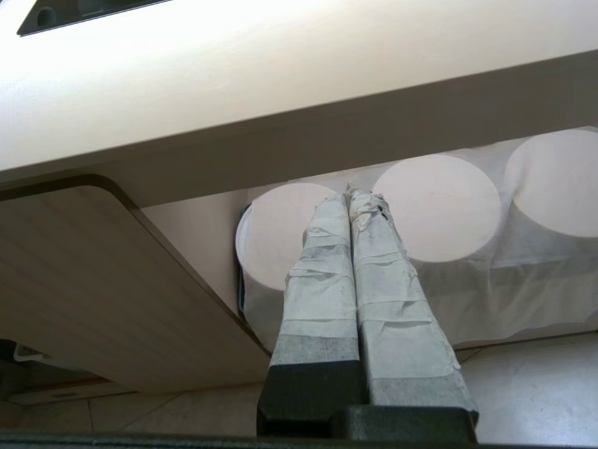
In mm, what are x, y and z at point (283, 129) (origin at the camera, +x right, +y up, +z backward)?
(-14, 86, -362)

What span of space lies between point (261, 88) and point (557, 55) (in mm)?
253

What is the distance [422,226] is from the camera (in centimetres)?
72.7

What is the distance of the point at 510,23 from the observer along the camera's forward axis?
351 millimetres

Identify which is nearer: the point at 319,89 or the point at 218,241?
the point at 319,89

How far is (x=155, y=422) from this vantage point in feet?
3.67

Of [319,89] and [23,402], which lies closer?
[319,89]

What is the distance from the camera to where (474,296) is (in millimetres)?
725

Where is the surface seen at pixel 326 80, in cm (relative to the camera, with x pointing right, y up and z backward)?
(2.5, 12.9, -35.8)

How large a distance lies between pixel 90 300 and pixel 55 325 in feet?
0.44

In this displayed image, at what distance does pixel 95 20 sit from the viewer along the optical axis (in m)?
0.54

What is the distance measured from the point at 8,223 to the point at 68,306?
0.23 metres

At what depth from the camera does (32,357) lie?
1.01 metres

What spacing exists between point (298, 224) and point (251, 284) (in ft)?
0.48

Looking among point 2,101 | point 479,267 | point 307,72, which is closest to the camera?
point 307,72

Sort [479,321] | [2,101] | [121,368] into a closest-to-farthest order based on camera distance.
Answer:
[2,101] < [479,321] < [121,368]

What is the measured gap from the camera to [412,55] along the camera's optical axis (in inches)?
13.90

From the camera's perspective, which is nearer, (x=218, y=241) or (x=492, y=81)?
(x=492, y=81)

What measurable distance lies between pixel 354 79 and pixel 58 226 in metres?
0.36

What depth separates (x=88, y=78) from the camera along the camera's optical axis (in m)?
0.45

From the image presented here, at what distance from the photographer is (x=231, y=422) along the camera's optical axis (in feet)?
3.51

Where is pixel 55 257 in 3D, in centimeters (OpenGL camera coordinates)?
(-30.9, -4.3, -51.1)

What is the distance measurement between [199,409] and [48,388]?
0.45 meters
